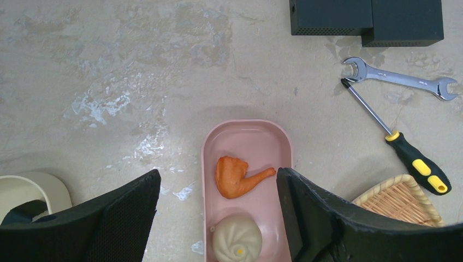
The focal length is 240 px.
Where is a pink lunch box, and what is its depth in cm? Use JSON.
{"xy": [245, 124], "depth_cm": 28.0}
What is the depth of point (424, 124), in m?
0.33
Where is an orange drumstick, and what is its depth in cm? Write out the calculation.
Location: (235, 177)
Opposite edges: (238, 197), (247, 163)
Span in the image = √((247 − 238)² + (197 − 163)²) = 35 px
Physical span ≈ 4.1 cm
Depth = focal length × physical span / span in the image = 240 × 4.1 / 35 = 28.1 cm
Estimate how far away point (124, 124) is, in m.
0.28
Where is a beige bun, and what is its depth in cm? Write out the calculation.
Location: (237, 238)
Opposite edges: (212, 237), (261, 237)
Span in the image = 261 − 212 = 49 px
Physical span ≈ 5.6 cm
Depth = focal length × physical span / span in the image = 240 × 5.6 / 49 = 27.4 cm
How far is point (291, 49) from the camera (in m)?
0.31
